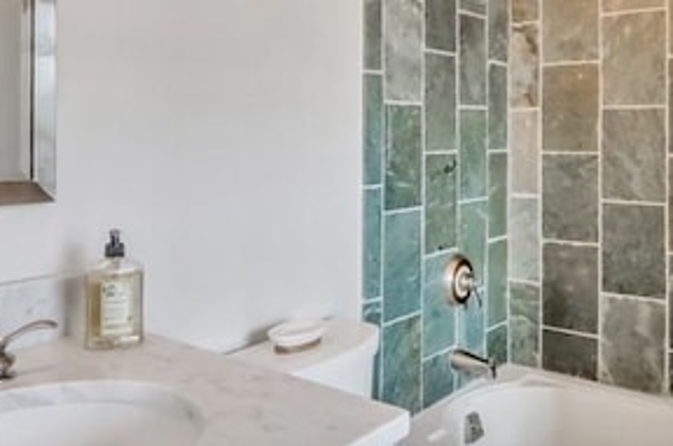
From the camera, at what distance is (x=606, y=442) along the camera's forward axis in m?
2.21

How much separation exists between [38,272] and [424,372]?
1.24m

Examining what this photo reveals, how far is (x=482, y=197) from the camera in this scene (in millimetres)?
2286

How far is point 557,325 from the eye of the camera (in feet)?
7.90

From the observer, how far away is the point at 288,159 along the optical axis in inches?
61.4

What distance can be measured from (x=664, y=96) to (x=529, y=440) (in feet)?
3.66

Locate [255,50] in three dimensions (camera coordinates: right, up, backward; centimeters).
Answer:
(-17, 36, -145)

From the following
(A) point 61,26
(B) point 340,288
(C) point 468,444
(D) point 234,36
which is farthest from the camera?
(C) point 468,444

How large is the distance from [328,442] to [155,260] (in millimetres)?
620

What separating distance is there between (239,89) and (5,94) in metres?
0.49

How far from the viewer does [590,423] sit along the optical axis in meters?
2.24

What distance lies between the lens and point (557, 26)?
2267 millimetres

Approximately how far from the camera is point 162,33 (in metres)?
1.25

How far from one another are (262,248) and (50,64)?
612mm

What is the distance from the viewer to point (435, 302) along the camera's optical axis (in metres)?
2.09

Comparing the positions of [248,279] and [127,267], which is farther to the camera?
[248,279]

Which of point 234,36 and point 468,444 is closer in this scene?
point 234,36

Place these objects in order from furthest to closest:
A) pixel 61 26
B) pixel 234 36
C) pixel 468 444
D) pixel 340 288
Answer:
pixel 468 444 > pixel 340 288 > pixel 234 36 > pixel 61 26

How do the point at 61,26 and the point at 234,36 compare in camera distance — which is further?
the point at 234,36

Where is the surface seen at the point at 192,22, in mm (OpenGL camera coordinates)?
(-273, 382, -1297)

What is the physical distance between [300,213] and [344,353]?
12.9 inches

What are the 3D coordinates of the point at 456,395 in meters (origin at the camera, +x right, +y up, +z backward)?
(0.34, -0.48, -2.15)

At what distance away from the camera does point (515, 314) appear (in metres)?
2.48
